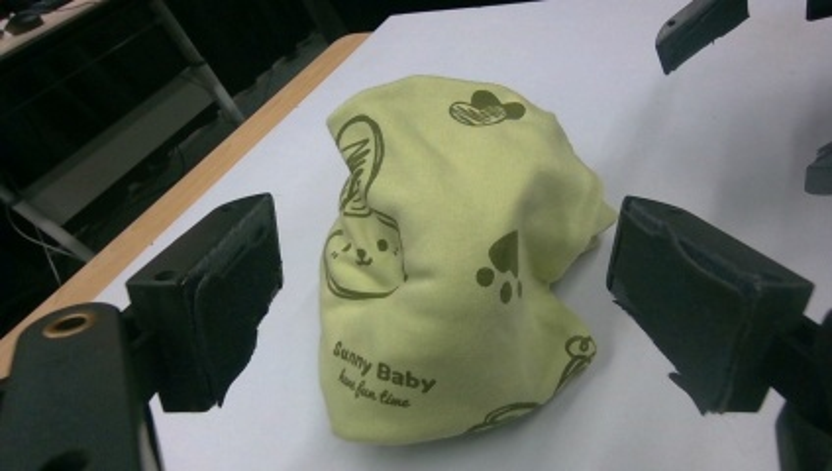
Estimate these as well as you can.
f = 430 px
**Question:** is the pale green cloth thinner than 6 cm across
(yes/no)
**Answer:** no

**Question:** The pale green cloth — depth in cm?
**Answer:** 15.1 cm

